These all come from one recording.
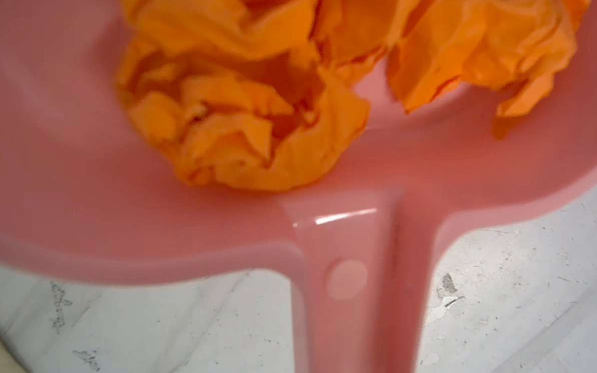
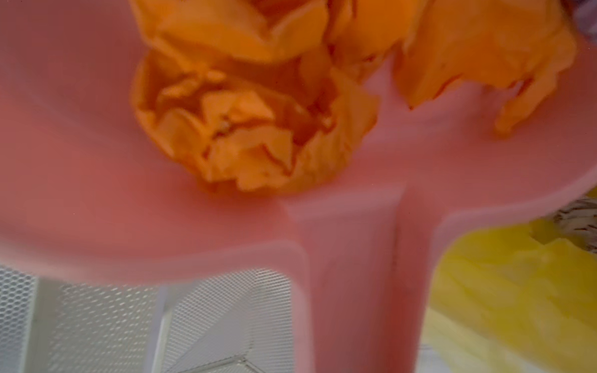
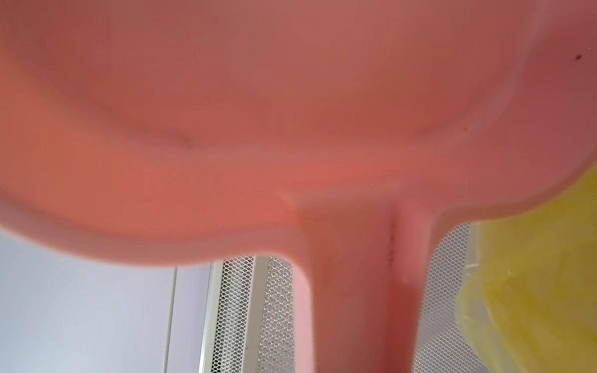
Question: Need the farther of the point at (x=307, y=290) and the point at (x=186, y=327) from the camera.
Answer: the point at (x=186, y=327)

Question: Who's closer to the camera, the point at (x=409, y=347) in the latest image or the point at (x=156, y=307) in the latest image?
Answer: the point at (x=409, y=347) in the latest image

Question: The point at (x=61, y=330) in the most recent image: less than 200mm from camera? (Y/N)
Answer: N

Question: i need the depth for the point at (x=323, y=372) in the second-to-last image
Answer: approx. 76mm

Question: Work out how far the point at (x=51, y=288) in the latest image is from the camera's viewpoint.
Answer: approx. 317mm

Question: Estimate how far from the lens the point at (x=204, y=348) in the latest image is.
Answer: approx. 293mm

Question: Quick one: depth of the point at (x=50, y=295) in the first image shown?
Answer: approx. 312mm

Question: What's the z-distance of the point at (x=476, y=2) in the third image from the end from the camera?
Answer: approx. 72mm

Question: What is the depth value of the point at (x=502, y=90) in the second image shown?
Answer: approx. 90mm

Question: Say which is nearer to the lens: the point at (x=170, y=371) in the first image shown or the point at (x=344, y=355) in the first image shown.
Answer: the point at (x=344, y=355) in the first image shown

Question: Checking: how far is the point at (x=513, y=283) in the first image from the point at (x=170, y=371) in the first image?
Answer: approx. 324mm

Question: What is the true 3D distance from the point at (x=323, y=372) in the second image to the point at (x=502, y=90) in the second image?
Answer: approx. 81mm

